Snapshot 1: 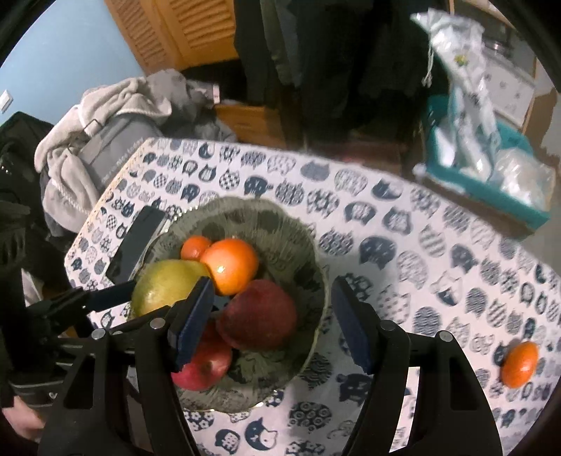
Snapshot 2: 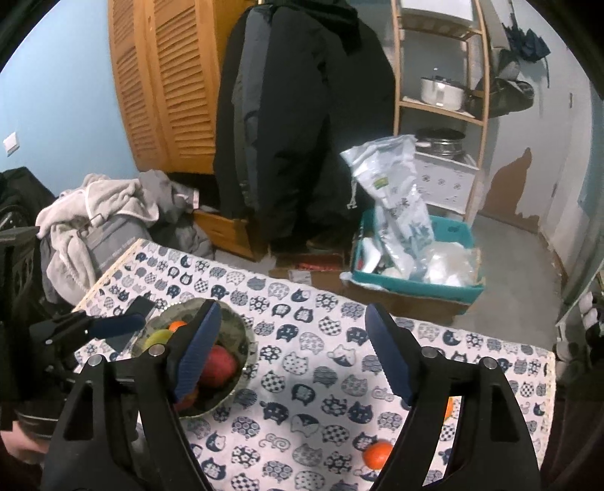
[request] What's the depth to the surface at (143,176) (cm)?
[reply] The surface at (143,176) sits about 82.4 centimeters away.
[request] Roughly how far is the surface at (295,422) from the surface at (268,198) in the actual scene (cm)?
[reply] About 52.1 centimeters.
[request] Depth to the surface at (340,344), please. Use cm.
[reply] Roughly 36.9 centimeters from the viewpoint.
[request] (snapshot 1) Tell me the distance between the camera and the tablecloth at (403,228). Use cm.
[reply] Around 20.8 centimeters.
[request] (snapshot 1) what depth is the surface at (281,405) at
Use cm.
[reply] Roughly 15.1 centimeters from the viewpoint.
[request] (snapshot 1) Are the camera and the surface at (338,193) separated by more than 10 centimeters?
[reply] yep
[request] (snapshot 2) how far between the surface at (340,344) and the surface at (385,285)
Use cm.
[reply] They're about 20.8 centimeters apart.
